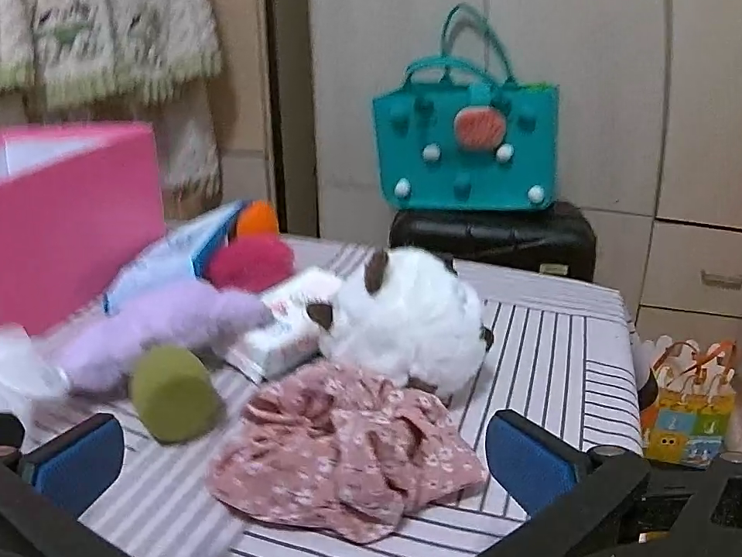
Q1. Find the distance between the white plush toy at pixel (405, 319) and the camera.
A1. 25.1 centimetres

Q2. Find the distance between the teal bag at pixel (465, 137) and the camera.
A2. 85.3 centimetres

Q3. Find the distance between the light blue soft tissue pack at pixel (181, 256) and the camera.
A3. 36.8 centimetres

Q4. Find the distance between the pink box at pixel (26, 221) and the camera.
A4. 33.0 centimetres

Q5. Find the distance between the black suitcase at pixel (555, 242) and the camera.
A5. 85.3 centimetres

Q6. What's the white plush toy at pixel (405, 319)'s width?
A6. 7.8 centimetres

